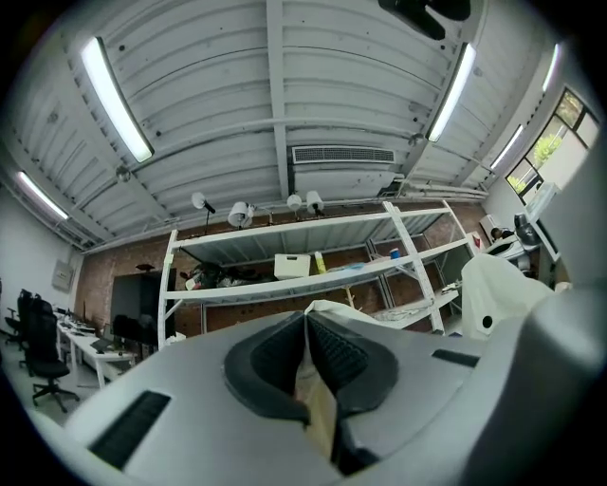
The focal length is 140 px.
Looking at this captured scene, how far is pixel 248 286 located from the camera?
838mm

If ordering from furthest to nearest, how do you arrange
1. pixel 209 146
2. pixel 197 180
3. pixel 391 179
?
1. pixel 391 179
2. pixel 197 180
3. pixel 209 146

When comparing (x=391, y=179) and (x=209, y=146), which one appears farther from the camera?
(x=391, y=179)

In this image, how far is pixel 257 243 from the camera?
3.865 ft

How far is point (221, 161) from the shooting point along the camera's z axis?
55.36 inches

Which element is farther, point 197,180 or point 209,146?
point 197,180

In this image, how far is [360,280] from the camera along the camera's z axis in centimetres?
147.4

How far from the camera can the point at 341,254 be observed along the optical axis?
1.639m

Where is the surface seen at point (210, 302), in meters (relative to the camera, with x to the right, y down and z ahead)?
(-0.959, 0.620, 1.251)

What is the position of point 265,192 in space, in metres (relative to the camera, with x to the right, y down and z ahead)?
(-0.561, -0.722, 1.977)

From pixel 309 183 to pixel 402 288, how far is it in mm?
1665

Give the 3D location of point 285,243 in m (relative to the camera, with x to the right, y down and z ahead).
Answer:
(-0.162, 0.014, 1.290)

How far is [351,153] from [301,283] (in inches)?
55.85

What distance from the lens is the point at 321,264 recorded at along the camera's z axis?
1.122m

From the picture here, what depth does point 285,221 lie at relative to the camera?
1.865m

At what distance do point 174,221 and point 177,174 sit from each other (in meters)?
0.703

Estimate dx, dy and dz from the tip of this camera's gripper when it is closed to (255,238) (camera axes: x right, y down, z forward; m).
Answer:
(-0.392, -0.079, 0.998)

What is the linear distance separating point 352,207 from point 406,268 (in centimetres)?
121.8

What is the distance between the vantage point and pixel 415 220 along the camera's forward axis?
1335 mm

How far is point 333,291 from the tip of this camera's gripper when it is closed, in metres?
1.459

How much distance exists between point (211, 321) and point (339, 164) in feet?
7.204

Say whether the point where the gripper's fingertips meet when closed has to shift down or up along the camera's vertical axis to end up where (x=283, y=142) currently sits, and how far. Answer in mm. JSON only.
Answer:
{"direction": "up", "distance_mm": 1008}

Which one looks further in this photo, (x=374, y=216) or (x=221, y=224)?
(x=221, y=224)

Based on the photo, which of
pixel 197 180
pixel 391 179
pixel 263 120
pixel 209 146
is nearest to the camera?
pixel 263 120

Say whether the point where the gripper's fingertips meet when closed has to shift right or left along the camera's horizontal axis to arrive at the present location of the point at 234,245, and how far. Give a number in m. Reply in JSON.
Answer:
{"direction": "left", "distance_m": 0.596}

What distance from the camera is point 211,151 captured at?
125.9cm

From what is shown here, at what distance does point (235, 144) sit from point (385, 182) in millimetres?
1909
